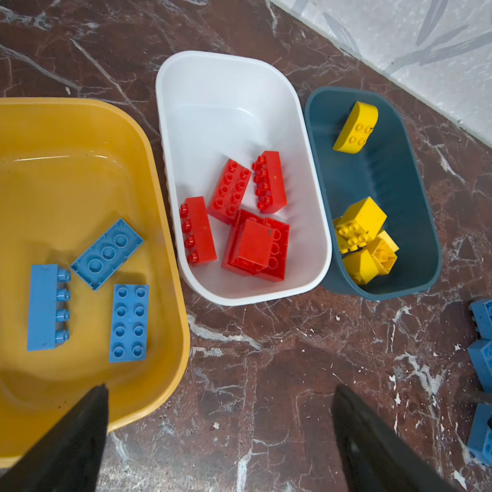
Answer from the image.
(1) Which is nearer to the fingertips of the gripper, the blue brick near <99, 262> or the yellow tub near <31, 173>?
Solution: blue brick
(2) Given the gripper's current pointing direction, how far ahead of the fingertips is the long blue lego near <132, 296>? Give it in inches. Digits only.
Solution: 5.9
(3) Lateral offset direction of the long blue lego near <132, 296> relative to the TCP: left or right?
Solution: left
